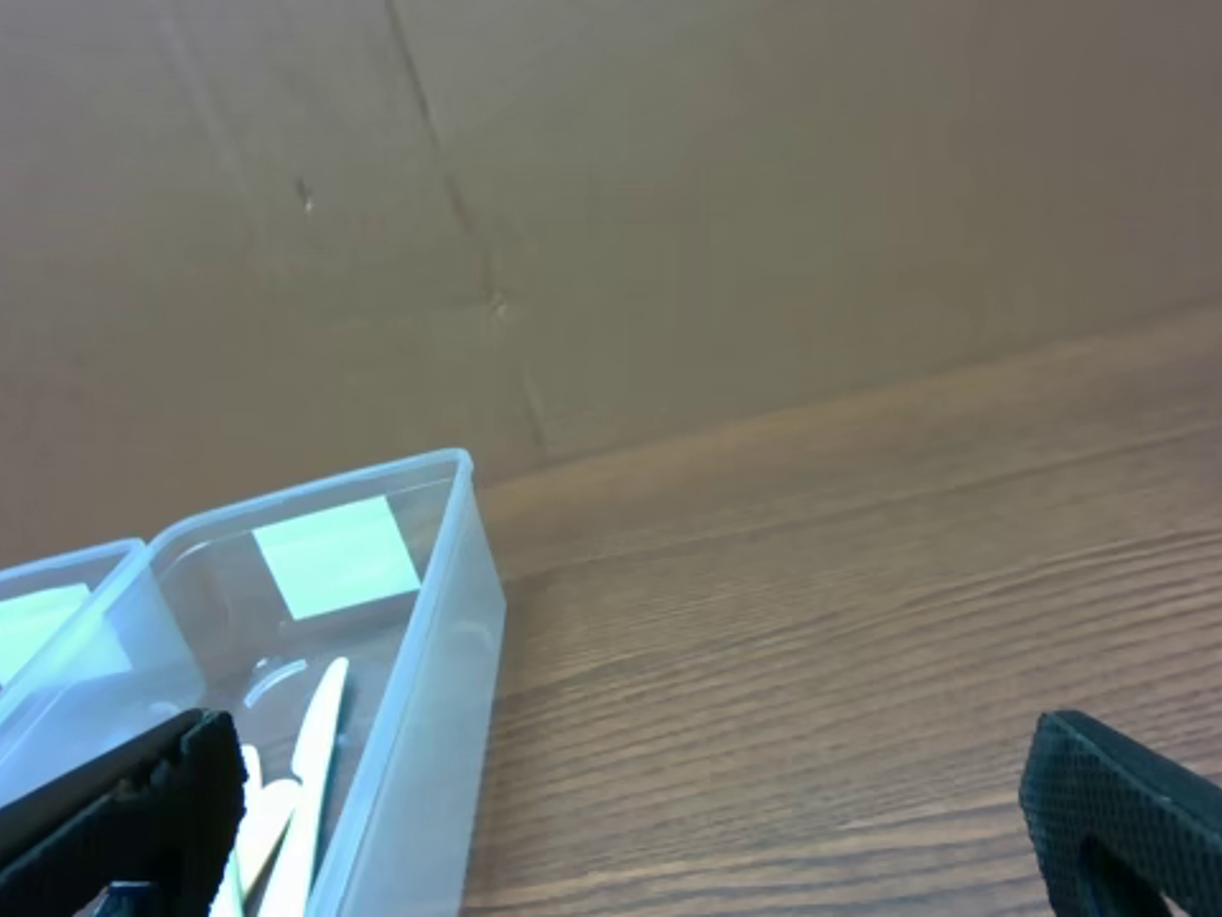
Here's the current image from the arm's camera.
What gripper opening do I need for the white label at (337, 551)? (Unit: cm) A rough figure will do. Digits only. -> 8
